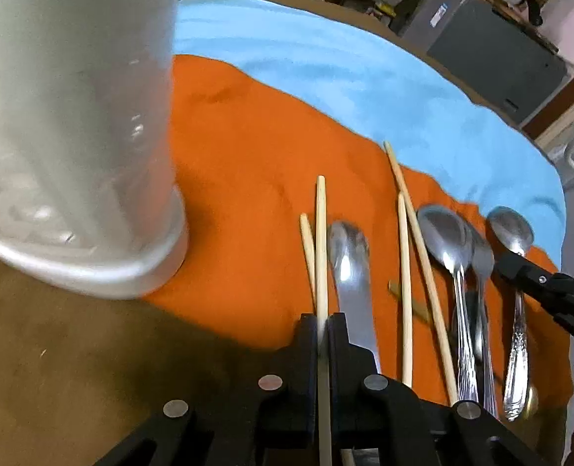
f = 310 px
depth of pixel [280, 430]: 6.2 centimeters.
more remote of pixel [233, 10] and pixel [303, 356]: Pixel [233, 10].
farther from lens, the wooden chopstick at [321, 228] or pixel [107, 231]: The wooden chopstick at [321, 228].
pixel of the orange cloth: [247, 169]
